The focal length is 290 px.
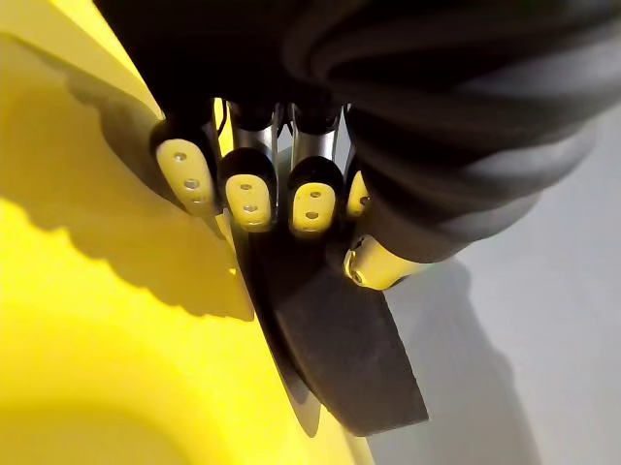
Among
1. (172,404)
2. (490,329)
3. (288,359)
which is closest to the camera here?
(172,404)

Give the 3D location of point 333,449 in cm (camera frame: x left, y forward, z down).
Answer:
(-0.8, 15.9, 11.3)

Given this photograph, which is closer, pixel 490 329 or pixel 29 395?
pixel 29 395

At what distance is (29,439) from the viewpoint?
6.3 cm

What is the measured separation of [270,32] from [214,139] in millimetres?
45

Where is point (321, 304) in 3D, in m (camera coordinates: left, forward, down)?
(-0.001, 0.113, 0.024)

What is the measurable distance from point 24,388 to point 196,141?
7.3 centimetres

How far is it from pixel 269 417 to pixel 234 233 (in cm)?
8.0

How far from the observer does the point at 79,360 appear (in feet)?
0.26

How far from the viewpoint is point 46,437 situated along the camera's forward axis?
6.5cm

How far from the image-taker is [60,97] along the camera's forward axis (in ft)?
0.35

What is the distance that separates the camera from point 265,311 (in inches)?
4.70

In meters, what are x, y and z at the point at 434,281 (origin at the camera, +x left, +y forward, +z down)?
(-0.236, 0.594, 0.081)

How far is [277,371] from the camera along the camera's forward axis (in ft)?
0.42

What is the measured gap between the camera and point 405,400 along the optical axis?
0.11 meters

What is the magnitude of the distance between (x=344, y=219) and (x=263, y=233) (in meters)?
0.04

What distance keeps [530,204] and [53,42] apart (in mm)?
176

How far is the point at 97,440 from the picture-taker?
73mm

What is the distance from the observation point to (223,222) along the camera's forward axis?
149mm

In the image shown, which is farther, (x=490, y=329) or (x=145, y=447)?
(x=490, y=329)

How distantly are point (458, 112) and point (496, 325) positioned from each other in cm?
62.8

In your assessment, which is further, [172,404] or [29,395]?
[172,404]

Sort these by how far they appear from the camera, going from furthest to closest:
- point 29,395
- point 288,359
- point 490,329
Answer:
point 490,329 → point 288,359 → point 29,395
